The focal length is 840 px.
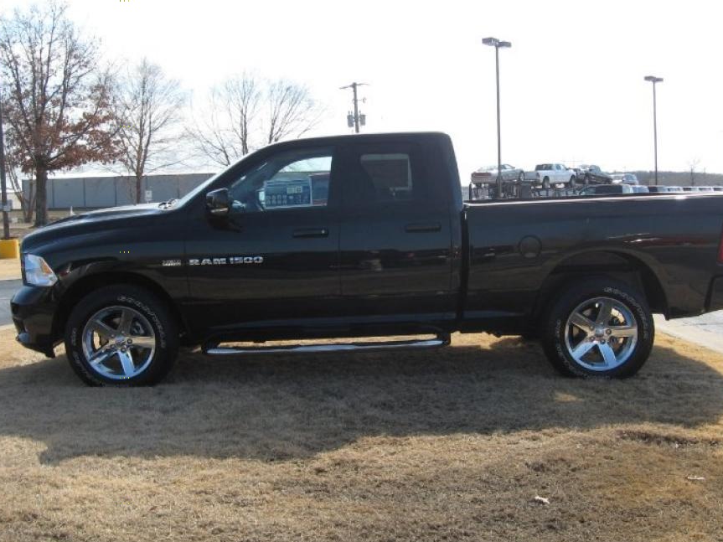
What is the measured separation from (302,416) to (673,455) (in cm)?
226

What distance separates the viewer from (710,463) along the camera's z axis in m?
4.36

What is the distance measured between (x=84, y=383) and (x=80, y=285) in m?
0.74

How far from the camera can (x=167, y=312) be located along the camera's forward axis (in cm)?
629

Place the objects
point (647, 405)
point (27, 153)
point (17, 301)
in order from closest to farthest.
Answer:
point (647, 405) → point (17, 301) → point (27, 153)

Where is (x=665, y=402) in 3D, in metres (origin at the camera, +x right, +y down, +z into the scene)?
(2.01, 0.87, 5.53)

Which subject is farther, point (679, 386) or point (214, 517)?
point (679, 386)

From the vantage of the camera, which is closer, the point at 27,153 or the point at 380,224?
the point at 380,224

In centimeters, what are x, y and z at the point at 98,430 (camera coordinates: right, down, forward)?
(-163, 99, 527)

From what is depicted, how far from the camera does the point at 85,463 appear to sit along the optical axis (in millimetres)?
4635

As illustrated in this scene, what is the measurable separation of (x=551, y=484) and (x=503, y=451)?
0.51m

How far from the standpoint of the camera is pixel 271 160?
6421 mm

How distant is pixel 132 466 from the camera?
15.0 feet

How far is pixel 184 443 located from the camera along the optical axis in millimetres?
4957

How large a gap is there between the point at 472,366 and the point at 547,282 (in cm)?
92

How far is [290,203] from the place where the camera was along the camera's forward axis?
637 cm

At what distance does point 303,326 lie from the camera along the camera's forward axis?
6.32 m

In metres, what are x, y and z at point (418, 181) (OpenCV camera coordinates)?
(0.43, -0.68, 6.37)

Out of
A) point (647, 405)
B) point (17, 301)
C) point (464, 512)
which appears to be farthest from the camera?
point (17, 301)

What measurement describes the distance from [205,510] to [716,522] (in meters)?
2.32

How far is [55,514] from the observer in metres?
3.94

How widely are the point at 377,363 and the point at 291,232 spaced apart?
1.40 meters

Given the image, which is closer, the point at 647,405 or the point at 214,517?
the point at 214,517
